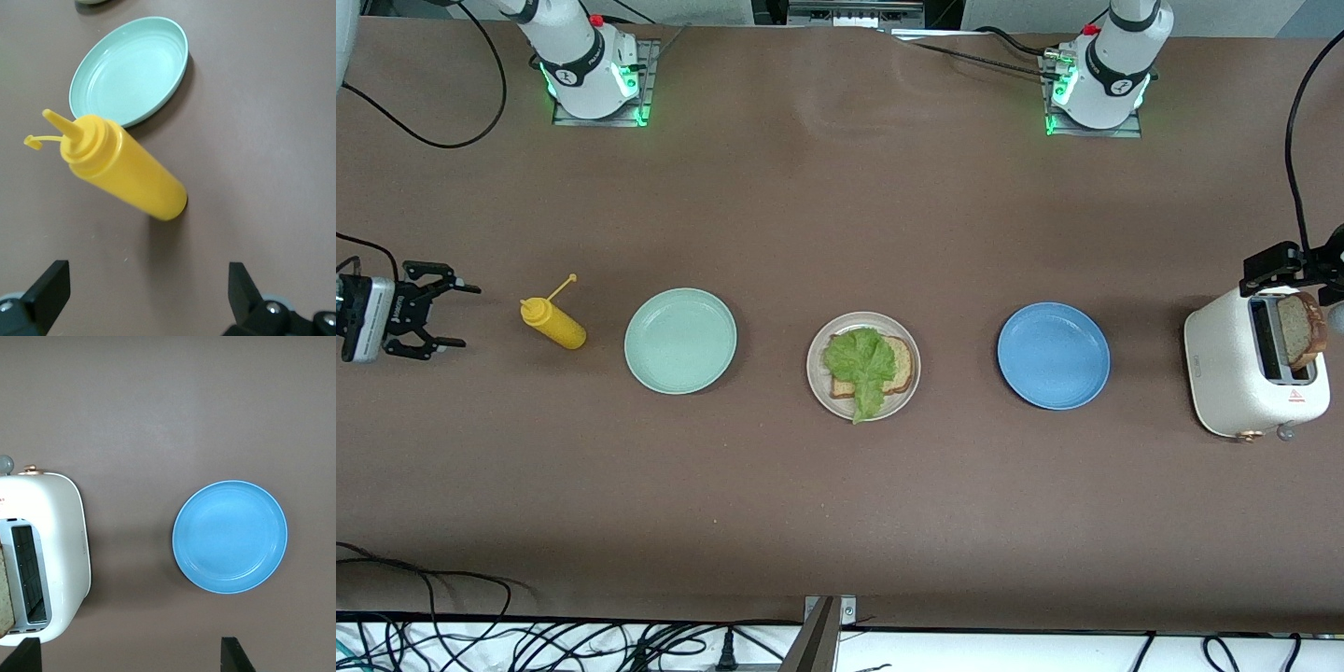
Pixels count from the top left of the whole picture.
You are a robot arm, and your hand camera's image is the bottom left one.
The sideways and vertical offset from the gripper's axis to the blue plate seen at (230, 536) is 14.9 centimetres right and 1.5 centimetres up.
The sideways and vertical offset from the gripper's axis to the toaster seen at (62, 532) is 10.4 centimetres left and 3.6 centimetres up.
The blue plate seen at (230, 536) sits 53.9 centimetres from the camera.
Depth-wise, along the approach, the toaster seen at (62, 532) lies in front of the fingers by 23.1 centimetres.
